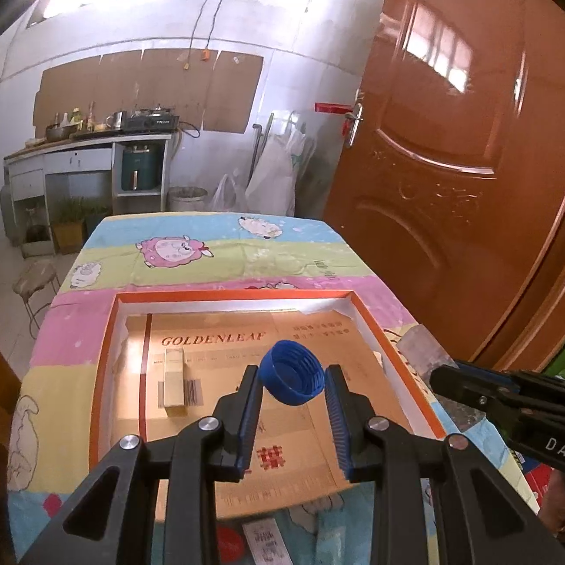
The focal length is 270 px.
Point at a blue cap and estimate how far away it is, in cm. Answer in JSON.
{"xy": [291, 373], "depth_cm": 12.3}
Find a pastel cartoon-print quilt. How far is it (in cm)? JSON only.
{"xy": [146, 252], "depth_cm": 38.0}
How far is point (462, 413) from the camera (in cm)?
13.4
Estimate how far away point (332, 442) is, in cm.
21.4
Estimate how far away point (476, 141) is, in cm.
44.1
